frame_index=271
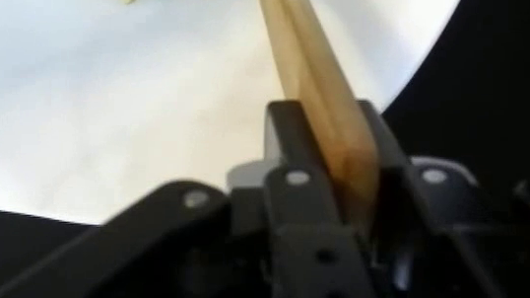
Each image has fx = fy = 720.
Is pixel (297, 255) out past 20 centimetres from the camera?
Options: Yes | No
No
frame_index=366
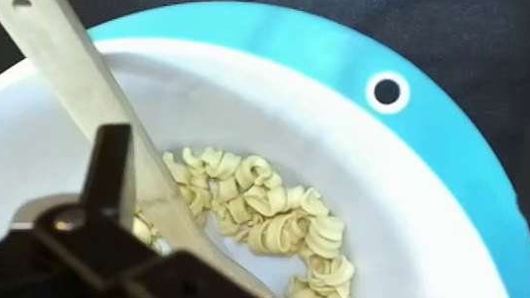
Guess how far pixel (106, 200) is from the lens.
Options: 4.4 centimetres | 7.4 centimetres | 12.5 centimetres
12.5 centimetres
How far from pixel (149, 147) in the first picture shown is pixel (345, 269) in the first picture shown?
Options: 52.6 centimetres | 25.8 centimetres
25.8 centimetres
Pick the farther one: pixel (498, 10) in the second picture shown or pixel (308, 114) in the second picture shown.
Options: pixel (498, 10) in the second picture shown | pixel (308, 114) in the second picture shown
pixel (498, 10) in the second picture shown
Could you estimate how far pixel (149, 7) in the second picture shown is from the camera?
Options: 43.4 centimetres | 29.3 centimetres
43.4 centimetres
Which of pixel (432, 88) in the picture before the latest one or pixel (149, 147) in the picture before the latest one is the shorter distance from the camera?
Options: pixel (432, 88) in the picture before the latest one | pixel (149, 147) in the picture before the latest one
pixel (149, 147) in the picture before the latest one
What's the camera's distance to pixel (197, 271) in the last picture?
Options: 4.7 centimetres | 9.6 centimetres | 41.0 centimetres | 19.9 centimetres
9.6 centimetres
